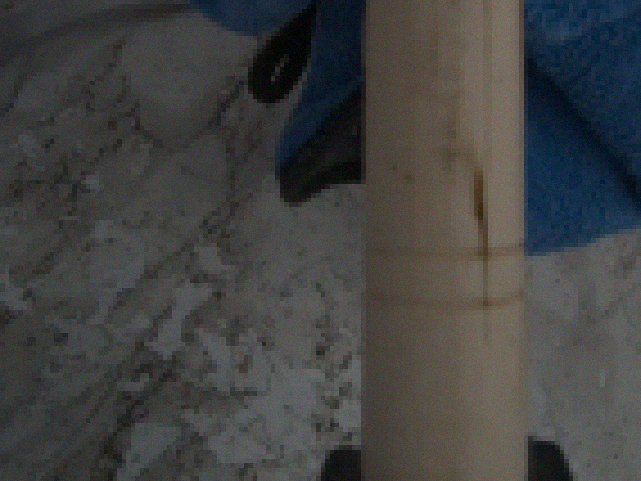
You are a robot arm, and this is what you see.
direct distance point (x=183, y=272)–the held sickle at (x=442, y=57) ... 17 centimeters
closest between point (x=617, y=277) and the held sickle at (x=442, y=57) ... the held sickle at (x=442, y=57)
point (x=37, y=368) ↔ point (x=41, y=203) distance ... 5 centimeters
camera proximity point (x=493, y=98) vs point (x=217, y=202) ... point (x=493, y=98)
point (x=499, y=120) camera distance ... 6 centimeters
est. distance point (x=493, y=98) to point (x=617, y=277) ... 25 centimeters
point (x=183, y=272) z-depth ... 22 centimeters
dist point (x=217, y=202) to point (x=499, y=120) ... 18 centimeters
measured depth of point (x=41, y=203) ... 22 centimeters
